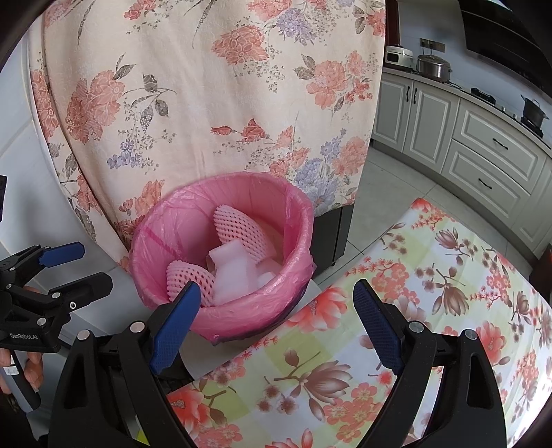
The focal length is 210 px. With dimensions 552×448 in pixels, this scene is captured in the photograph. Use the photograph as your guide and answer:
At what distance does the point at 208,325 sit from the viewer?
0.193 m

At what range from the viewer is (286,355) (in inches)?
8.24

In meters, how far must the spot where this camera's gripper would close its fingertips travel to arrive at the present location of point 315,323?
0.136

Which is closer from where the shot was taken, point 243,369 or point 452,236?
point 243,369

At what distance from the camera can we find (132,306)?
0.352 meters

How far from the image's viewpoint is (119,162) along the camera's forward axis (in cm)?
22.0

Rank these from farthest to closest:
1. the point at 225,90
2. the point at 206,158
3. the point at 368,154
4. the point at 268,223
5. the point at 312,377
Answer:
the point at 368,154 → the point at 268,223 → the point at 206,158 → the point at 225,90 → the point at 312,377

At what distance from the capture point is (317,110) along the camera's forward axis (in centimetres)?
38.6

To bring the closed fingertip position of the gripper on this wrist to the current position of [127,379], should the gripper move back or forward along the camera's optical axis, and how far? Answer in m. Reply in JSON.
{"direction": "back", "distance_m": 0.089}

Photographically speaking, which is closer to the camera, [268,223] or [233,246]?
[233,246]

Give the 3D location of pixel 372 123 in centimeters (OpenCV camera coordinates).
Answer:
(25.2, -27.9, 47.8)

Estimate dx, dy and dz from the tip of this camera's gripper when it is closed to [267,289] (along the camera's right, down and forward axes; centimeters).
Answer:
(-1.0, 1.9, 5.9)

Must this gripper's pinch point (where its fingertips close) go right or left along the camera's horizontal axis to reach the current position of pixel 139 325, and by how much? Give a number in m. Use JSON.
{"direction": "left", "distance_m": 0.058}

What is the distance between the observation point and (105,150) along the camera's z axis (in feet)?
0.647

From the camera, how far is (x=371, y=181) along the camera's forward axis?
1.409m

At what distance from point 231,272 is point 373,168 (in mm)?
1586

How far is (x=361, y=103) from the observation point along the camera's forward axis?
42.8 cm

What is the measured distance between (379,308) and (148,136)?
1.116ft

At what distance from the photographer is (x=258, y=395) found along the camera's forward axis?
178 millimetres

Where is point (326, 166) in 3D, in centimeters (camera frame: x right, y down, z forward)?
(12.2, -15.0, 50.1)

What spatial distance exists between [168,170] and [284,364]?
326mm

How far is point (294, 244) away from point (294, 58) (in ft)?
1.060

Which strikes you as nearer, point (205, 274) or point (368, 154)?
point (205, 274)

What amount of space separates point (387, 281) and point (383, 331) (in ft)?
0.687

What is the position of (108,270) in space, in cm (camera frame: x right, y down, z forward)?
(-31.8, 8.0, 30.4)

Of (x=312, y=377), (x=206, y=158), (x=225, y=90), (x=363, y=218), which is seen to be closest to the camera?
(x=312, y=377)

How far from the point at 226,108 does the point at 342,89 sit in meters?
0.263
